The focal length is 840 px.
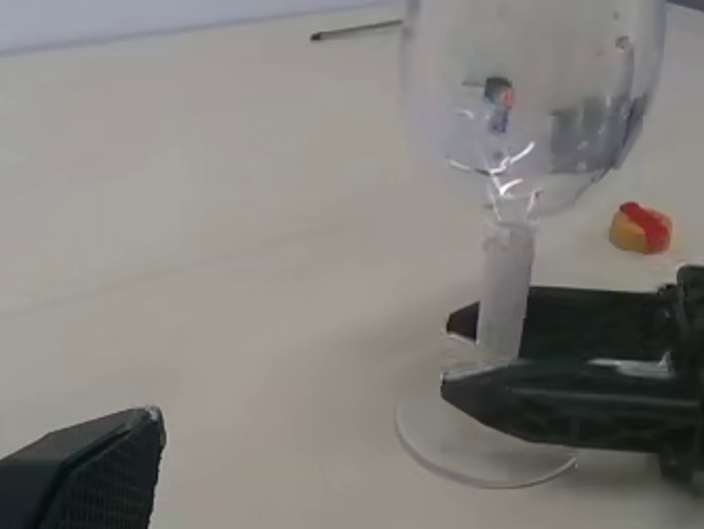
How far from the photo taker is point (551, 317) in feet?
0.940

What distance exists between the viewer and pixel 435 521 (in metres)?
0.248

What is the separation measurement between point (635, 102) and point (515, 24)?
0.041 m

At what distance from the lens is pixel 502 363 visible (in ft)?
0.866

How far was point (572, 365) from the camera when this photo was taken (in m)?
0.257

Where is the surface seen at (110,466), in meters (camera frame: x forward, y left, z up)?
(0.084, 0.025, -0.021)

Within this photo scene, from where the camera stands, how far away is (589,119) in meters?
0.227

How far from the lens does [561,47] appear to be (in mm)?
220

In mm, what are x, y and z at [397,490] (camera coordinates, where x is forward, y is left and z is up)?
(259, -15, -72)

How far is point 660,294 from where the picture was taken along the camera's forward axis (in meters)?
0.285

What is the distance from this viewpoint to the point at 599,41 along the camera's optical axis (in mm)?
220

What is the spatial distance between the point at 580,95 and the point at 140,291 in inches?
8.42

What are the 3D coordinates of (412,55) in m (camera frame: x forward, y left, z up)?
(0.243, -0.017, 0.058)

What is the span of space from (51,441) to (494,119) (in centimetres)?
17.0

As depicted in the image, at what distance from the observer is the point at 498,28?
0.221 m
